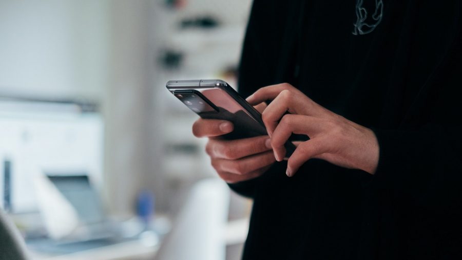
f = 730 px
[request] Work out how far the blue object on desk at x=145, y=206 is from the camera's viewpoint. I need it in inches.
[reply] 86.3
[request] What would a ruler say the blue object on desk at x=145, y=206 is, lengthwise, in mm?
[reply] 117
